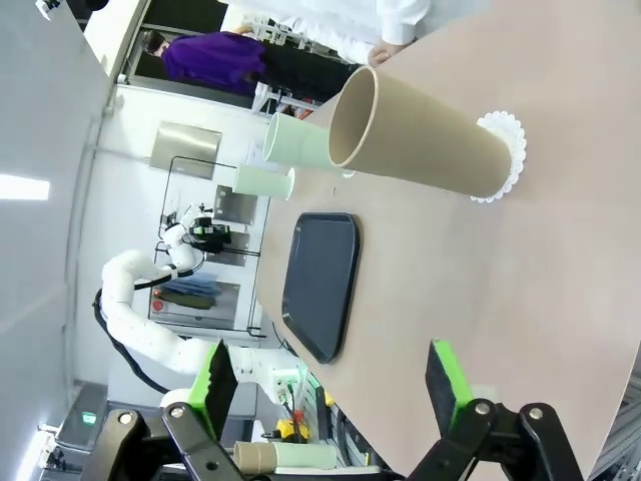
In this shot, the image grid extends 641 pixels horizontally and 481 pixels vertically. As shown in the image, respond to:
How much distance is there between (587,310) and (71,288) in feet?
15.037

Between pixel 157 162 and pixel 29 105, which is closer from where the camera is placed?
pixel 29 105

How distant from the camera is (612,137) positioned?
0.206 meters

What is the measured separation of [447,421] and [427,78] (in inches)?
18.49

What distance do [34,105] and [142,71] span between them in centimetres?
222.9

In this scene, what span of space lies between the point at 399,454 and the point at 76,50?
3.659 m

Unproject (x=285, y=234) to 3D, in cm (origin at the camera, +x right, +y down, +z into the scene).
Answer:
(-11.2, -4.4, 99.5)

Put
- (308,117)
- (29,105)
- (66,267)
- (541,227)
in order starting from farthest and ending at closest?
(66,267) → (29,105) → (308,117) → (541,227)

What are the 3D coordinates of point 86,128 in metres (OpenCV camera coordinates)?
(-2.629, -1.337, 3.226)

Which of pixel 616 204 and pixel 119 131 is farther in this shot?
pixel 119 131

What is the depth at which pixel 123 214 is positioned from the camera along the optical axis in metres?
3.847

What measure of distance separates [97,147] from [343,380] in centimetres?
441.4

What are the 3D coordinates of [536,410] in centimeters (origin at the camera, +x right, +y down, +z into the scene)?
(6.0, 4.6, 8.5)

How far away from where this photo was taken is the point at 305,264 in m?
0.784

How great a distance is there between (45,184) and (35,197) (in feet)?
0.692

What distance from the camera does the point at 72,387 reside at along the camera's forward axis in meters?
3.569

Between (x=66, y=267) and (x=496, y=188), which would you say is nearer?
(x=496, y=188)

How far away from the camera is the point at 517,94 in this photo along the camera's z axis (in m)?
0.302

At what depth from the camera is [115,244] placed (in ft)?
12.544

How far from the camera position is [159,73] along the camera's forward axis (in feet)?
12.876

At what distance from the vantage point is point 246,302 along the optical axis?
4426 mm

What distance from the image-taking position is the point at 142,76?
12.621 feet

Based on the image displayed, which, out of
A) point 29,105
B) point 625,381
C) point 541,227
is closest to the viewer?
point 625,381
